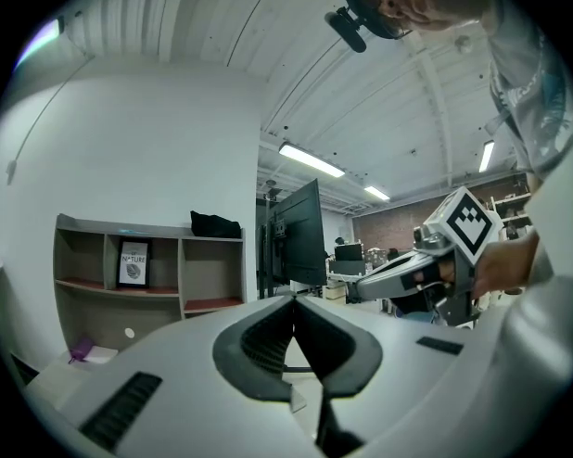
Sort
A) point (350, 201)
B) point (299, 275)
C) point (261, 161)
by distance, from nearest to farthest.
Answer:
1. point (299, 275)
2. point (261, 161)
3. point (350, 201)

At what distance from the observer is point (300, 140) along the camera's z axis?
2015mm

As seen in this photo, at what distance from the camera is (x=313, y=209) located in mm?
916

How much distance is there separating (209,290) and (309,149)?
2480 mm

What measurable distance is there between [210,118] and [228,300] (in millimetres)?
1069

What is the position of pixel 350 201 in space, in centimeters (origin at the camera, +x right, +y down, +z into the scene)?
(199.3, -86.5, 409.0)

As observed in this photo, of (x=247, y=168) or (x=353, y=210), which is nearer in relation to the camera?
(x=247, y=168)

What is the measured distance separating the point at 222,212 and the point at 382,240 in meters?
5.27

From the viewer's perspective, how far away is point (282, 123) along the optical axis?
1682 mm

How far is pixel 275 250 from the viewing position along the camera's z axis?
4.191 feet

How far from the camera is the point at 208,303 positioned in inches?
20.34

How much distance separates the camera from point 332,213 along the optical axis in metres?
4.84

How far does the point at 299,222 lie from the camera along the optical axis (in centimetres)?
103.3

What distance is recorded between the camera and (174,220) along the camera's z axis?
0.55 metres

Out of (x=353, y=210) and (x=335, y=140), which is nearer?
(x=335, y=140)

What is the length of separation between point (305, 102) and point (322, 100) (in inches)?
8.08

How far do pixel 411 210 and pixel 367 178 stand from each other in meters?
2.27

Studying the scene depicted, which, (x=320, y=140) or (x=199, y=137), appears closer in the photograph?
(x=199, y=137)

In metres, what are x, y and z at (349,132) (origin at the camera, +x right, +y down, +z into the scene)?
(0.944, -1.488, 1.758)

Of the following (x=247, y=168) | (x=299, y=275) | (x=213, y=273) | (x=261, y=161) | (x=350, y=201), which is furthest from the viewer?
(x=350, y=201)

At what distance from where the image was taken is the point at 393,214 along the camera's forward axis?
162.57 inches

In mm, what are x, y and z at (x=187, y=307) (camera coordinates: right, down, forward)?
(-395, 311, 449)

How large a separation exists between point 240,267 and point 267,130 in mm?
2015
